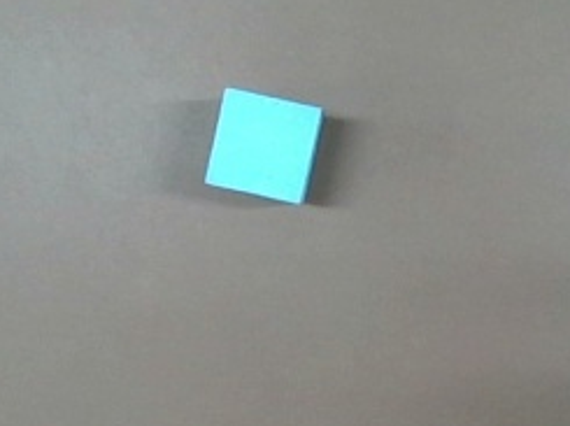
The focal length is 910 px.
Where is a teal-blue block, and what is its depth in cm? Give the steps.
Position in the image: (261, 157)
Edges: (214, 134), (311, 157)
Span in the image = sqrt((311 - 214)**2 + (157 - 134)**2) = 100 px
Physical span ~ 6.0 cm
Distance from the camera = focal length * physical span / span in the image = 910 * 6.0 / 100 = 54.6 cm
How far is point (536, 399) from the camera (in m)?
0.620
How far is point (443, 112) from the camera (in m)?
0.599
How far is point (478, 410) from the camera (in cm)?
62.1
